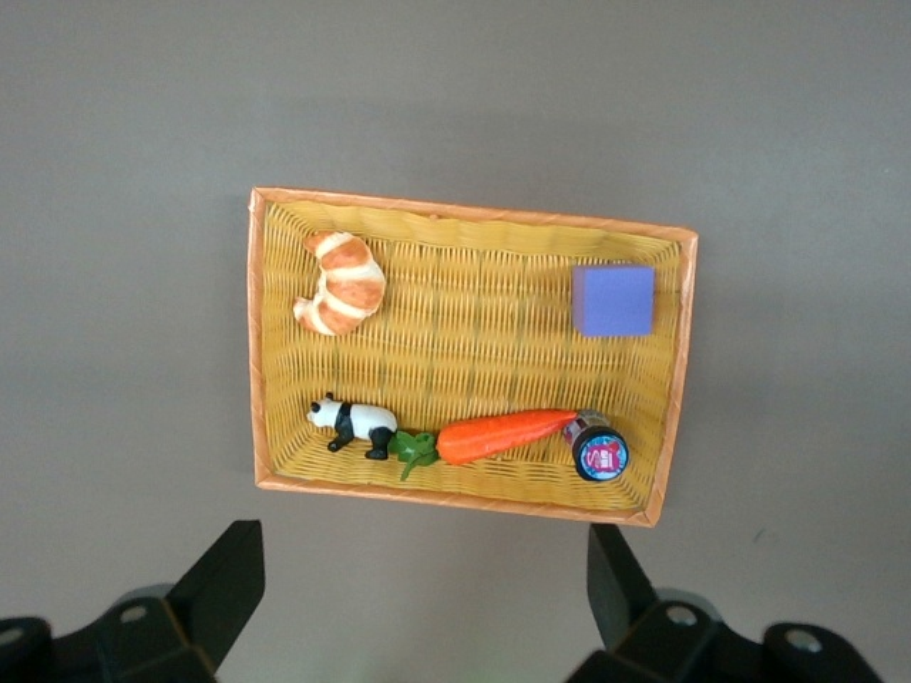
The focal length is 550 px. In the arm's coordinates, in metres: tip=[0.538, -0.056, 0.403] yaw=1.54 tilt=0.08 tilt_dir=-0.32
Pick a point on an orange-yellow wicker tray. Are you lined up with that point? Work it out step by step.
Orange-yellow wicker tray: pixel (473, 337)
Going straight down, the gripper lands at: (459, 343)
Offset right in the picture ≈ 0.014 m
Offset up in the picture ≈ 0.005 m
Picture right, in the arm's axes = (cos(yaw), sin(yaw)) = (cos(1.54), sin(1.54)) = (0.031, 1.000)
Picture up, in the arm's axes = (-sin(yaw), cos(yaw)) = (-1.000, 0.031)
Move = offset right × picture right + offset up × picture up = 0.014 × (0.031, 1.000) + 0.005 × (-1.000, 0.031) = (-0.005, 0.014) m
Target = tip + move = (0.538, -0.056) + (-0.005, 0.014) = (0.533, -0.042) m
Distance to move = √((-0.005)² + 0.014²) = 0.015 m
Lined up (within 0.02 m)? 0.015 < 0.02, so yes
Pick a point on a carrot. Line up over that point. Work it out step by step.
Carrot: pixel (478, 437)
Going straight down, the gripper lands at: (459, 343)
Offset right in the picture ≈ 0.018 m
Offset up in the picture ≈ -0.090 m
Picture right, in the arm's axes = (cos(yaw), sin(yaw)) = (cos(1.54), sin(1.54)) = (0.031, 1.000)
Picture up, in the arm's axes = (-sin(yaw), cos(yaw)) = (-1.000, 0.031)
Move = offset right × picture right + offset up × picture up = 0.018 × (0.031, 1.000) + (-0.090) × (-1.000, 0.031) = (0.091, 0.015) m
Target = tip + move = (0.538, -0.056) + (0.091, 0.015) = (0.629, -0.041) m
Distance to move = √(0.091² + 0.015²) = 0.092 m
Lined up already (within 0.02 m)? 0.092 ≥ 0.02, so no
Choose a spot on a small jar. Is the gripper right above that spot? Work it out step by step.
Small jar: pixel (599, 447)
Going straight down, the gripper lands at: (459, 343)
Offset right in the picture ≈ 0.126 m
Offset up in the picture ≈ -0.083 m
Picture right, in the arm's axes = (cos(yaw), sin(yaw)) = (cos(1.54), sin(1.54)) = (0.031, 1.000)
Picture up, in the arm's axes = (-sin(yaw), cos(yaw)) = (-1.000, 0.031)
Move = offset right × picture right + offset up × picture up = 0.126 × (0.031, 1.000) + (-0.083) × (-1.000, 0.031) = (0.087, 0.123) m
Target = tip + move = (0.538, -0.056) + (0.087, 0.123) = (0.625, 0.067) m
Distance to move = √(0.087² + 0.123²) = 0.151 m
Lined up (within 0.02 m)? 0.151 ≥ 0.02, so no
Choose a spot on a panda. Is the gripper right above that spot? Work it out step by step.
Panda: pixel (356, 420)
Going straight down, the gripper lands at: (459, 343)
Offset right in the picture ≈ -0.103 m
Offset up in the picture ≈ -0.070 m
Picture right, in the arm's axes = (cos(yaw), sin(yaw)) = (cos(1.54), sin(1.54)) = (0.031, 1.000)
Picture up, in the arm's axes = (-sin(yaw), cos(yaw)) = (-1.000, 0.031)
Move = offset right × picture right + offset up × picture up = -0.103 × (0.031, 1.000) + (-0.070) × (-1.000, 0.031) = (0.067, -0.105) m
Target = tip + move = (0.538, -0.056) + (0.067, -0.105) = (0.605, -0.161) m
Distance to move = √(0.067² + (-0.105)²) = 0.125 m
Lined up (within 0.02 m)? 0.125 ≥ 0.02, so no
